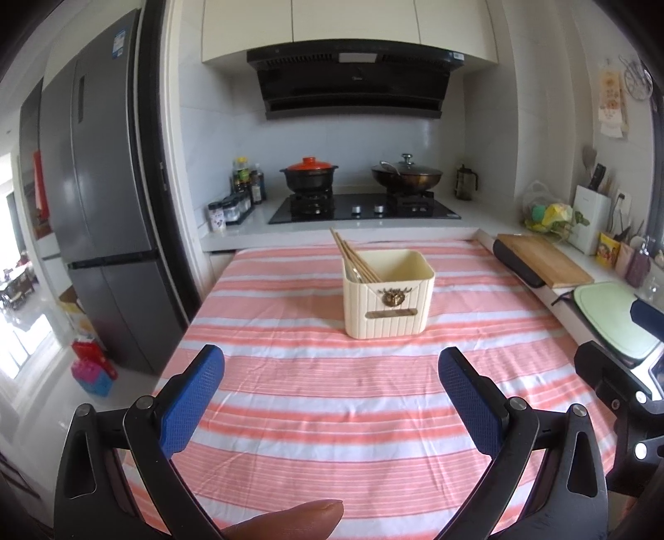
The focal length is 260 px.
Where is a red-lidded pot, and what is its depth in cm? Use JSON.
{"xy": [310, 175], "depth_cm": 97.7}
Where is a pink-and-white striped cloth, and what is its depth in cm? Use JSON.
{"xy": [312, 413], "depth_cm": 34.0}
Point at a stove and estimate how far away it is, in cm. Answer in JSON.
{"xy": [312, 207], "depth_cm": 103.4}
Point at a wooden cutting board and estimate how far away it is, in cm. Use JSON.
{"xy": [545, 259], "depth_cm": 54.5}
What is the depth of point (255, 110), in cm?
110.9
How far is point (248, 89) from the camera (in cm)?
104.6
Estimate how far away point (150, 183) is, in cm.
67.0
